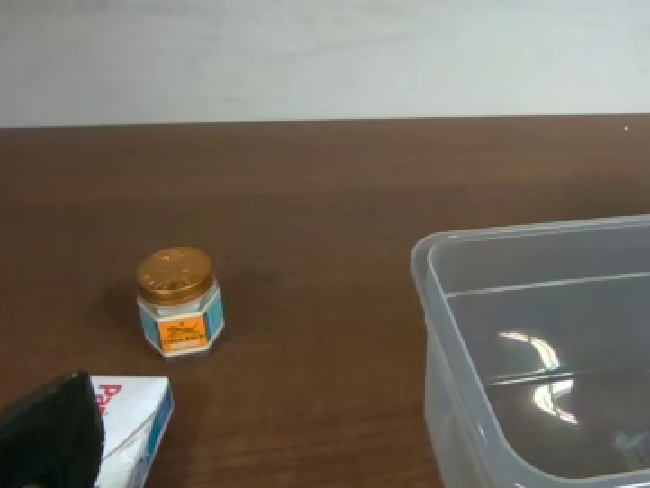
[INFO] the small jar length (millimeters): 58
[INFO] the small jar breadth (millimeters): 41
[INFO] the container located at (573, 307) z-depth (millimeters): 296
[INFO] the small jar depth estimate (millimeters): 305
